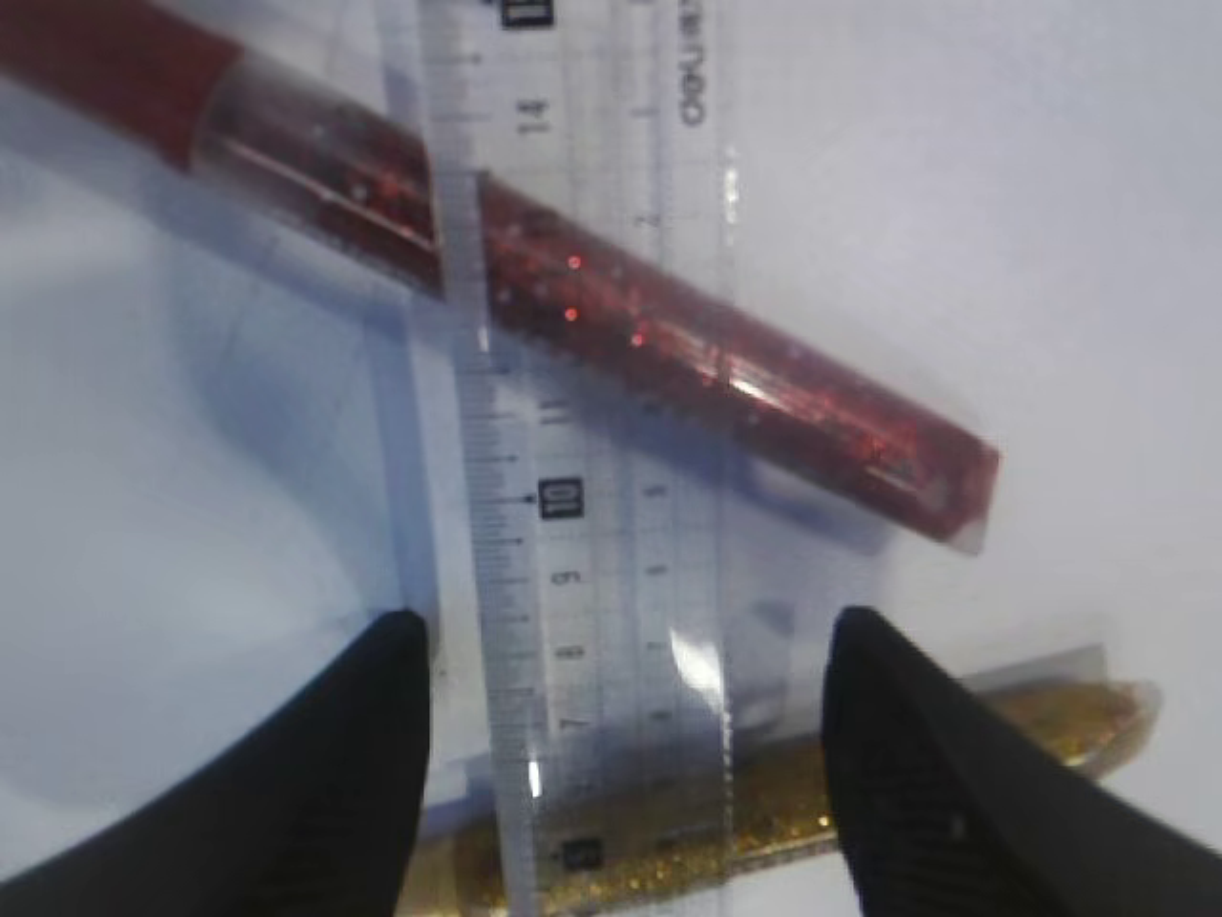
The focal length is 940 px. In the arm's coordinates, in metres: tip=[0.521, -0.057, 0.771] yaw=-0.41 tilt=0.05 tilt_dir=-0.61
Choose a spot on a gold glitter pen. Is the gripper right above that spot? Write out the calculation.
Gold glitter pen: at (764, 812)
Spot straight below the gripper: (630, 674)
Offset right in the image ~ 0.018 m
Offset up in the image ~ -0.018 m
Image right, in the arm's axes = (cos(yaw), sin(yaw)) = (cos(-0.41), sin(-0.41)) = (0.917, -0.399)
Image up, in the arm's axes = (-sin(yaw), cos(yaw)) = (0.399, 0.917)
Move = offset right * image right + offset up * image up = 0.018 * (0.917, -0.399) + (-0.018) * (0.399, 0.917) = (0.009, -0.024) m
Goal = tip + move = (0.521, -0.057) + (0.009, -0.024) = (0.530, -0.081) m
Distance to move = sqrt(0.009**2 + (-0.024)**2) = 0.026 m
Lined up (within 0.02 m)? 0.026 >= 0.02, so no
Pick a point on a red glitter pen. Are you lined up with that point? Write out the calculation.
Red glitter pen: at (631, 335)
Spot straight below the gripper: (630, 674)
Offset right in the image ~ -0.001 m
Offset up in the image ~ 0.047 m
Image right, in the arm's axes = (cos(yaw), sin(yaw)) = (cos(-0.41), sin(-0.41)) = (0.917, -0.399)
Image up, in the arm's axes = (-sin(yaw), cos(yaw)) = (0.399, 0.917)
Move = offset right * image right + offset up * image up = -0.001 * (0.917, -0.399) + 0.047 * (0.399, 0.917) = (0.018, 0.043) m
Goal = tip + move = (0.521, -0.057) + (0.018, 0.043) = (0.539, -0.014) m
Distance to move = sqrt(0.018**2 + 0.043**2) = 0.047 m
Lined up (within 0.02 m)? 0.047 >= 0.02, so no
